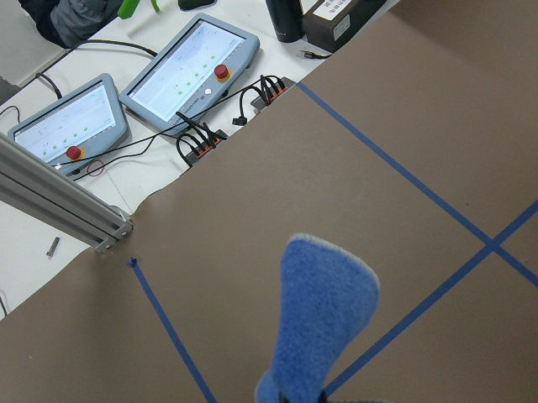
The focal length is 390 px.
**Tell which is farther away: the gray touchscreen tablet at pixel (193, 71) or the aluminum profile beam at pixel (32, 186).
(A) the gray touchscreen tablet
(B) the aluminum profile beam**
(A) the gray touchscreen tablet

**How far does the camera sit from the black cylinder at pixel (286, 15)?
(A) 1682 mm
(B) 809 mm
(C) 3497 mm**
(B) 809 mm

